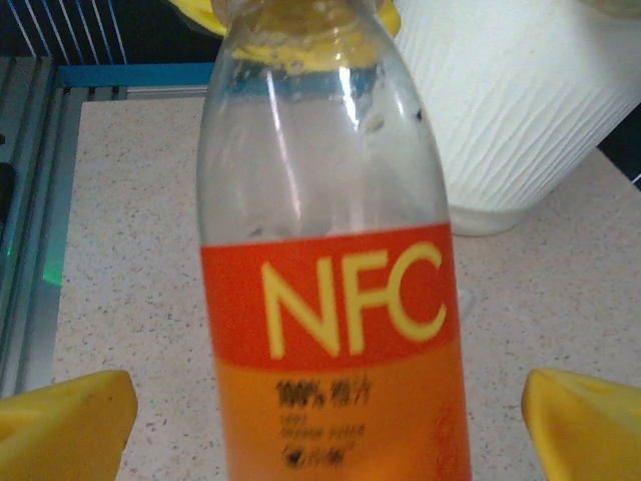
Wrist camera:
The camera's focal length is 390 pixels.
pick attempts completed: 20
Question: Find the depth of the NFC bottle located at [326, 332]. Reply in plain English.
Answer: Relative to the camera, the NFC bottle located at [326, 332] sits at a depth of 7.0 centimetres.

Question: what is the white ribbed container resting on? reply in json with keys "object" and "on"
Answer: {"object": "white ribbed container", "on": "speckled countertop"}

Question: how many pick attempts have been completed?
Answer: 20 attempts

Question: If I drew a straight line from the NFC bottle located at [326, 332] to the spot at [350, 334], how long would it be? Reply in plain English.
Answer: The distance of the NFC bottle located at [326, 332] from the spot at [350, 334] is about 0.4 centimetres.

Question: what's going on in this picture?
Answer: a clear bottle with a colorful label is in front of the camera over a speckled surface, with yellow gripper fingers at the edges and a white ribbed container behind it.

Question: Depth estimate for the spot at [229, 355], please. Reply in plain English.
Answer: The range from the camera to the spot at [229, 355] is 7.8 centimetres.

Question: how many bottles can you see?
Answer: just one

